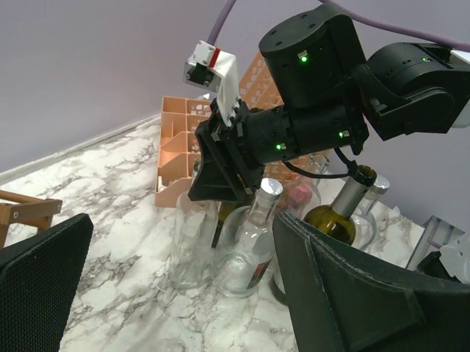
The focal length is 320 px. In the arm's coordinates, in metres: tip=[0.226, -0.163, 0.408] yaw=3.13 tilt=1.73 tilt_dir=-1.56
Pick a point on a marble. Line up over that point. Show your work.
Marble: at (132, 315)
Spot straight below the gripper: below the image
Error right in the image ≈ -0.039 m
Error up in the image ≈ 0.145 m
Image right, in the arm's axes = (cos(yaw), sin(yaw)) = (cos(3.13), sin(3.13)) = (-1.000, 0.012)
Image up, in the arm's axes = (-sin(yaw), cos(yaw)) = (-0.012, -1.000)
Move = error right × image right + error up × image up = -0.039 × (-1.000, 0.012) + 0.145 × (-0.012, -1.000) = (0.037, -0.145) m
Target = tip + move = (0.226, -0.163) + (0.037, -0.145) = (0.263, -0.308) m
Length of the move = √(0.037² + (-0.145)²) = 0.150 m
Lined up before moving (within 0.02 m)? 0.150 ≥ 0.02, so no
